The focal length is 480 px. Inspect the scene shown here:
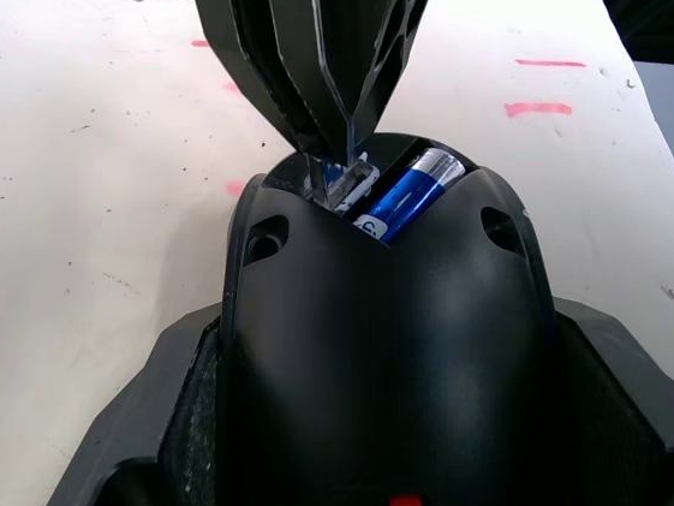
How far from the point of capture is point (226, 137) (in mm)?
123

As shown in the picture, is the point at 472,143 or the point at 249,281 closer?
the point at 249,281

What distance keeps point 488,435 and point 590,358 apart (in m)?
0.02

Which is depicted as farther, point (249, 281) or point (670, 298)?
point (670, 298)

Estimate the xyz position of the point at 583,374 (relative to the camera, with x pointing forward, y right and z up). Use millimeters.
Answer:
(72, 38, -19)

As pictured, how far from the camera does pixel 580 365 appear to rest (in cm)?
7.3

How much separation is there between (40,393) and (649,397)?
0.337 feet

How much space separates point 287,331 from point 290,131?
33 mm

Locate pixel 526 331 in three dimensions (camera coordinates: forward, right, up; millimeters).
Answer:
(77, 31, -13)

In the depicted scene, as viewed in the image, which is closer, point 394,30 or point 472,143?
point 394,30

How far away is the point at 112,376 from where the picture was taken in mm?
92

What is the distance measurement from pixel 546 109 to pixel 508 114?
0.039ft

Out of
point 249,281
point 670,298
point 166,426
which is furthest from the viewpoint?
point 670,298

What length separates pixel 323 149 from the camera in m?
0.09

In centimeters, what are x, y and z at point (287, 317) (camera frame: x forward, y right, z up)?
(7.5, -0.8, -1.0)

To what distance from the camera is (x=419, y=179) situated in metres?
0.10

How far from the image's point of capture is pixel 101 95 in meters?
0.13

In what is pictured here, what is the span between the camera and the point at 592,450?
68 mm

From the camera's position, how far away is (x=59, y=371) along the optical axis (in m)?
0.09

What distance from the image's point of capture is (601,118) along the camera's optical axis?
0.453 ft

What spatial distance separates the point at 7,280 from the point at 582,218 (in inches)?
5.31

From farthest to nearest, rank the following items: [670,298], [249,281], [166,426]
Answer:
[670,298] → [249,281] → [166,426]

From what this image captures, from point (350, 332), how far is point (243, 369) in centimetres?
1.8
